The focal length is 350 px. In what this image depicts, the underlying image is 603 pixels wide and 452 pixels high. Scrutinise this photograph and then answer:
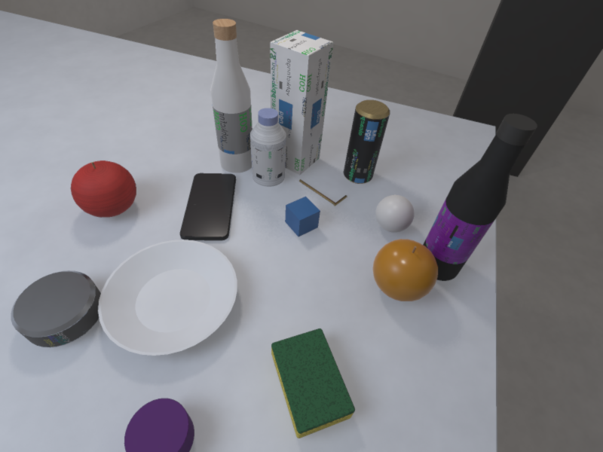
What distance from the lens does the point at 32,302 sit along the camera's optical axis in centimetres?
39.5

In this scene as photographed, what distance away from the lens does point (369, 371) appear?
401 mm

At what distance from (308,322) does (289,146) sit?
30.2 cm

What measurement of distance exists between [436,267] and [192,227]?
0.339 m

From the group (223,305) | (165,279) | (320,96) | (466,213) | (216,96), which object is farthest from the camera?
(320,96)

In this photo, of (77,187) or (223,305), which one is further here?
(77,187)

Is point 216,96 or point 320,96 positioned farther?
point 320,96

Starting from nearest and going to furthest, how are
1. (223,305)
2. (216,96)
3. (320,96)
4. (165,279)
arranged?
(223,305) → (165,279) → (216,96) → (320,96)

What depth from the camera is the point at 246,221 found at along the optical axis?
0.545 metres

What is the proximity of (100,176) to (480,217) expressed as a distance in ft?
1.596

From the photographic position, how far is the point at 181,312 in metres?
0.432

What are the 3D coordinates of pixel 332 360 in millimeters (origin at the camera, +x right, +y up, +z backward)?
(34, -145, -380)

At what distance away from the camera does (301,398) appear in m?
0.353

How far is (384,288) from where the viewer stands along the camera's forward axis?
43.7 centimetres

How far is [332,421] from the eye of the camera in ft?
1.130

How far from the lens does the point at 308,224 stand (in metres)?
0.522

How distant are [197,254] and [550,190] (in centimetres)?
188.4

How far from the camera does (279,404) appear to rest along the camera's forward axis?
0.372 meters

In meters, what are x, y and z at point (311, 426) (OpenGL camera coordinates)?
(0.010, -0.191, -0.337)

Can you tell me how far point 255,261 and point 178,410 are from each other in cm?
21.0

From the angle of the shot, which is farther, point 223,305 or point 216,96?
point 216,96

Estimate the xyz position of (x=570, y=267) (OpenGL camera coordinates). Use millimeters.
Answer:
(1087, -166, -1429)

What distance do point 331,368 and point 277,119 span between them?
355 millimetres
